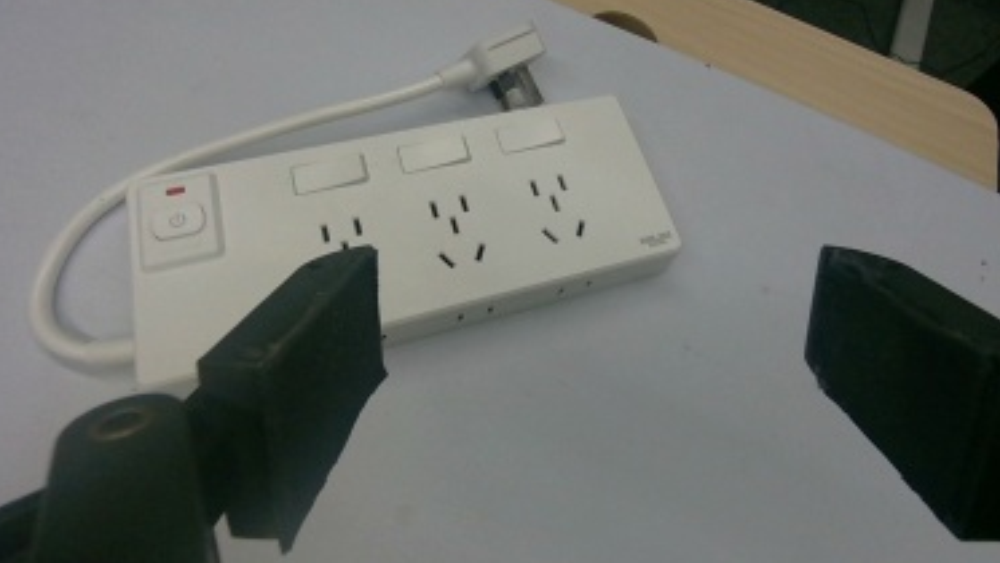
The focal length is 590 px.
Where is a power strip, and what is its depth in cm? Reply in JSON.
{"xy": [505, 205], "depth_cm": 24.6}
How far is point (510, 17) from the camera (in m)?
0.326
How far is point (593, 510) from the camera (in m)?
0.225
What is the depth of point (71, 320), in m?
0.225
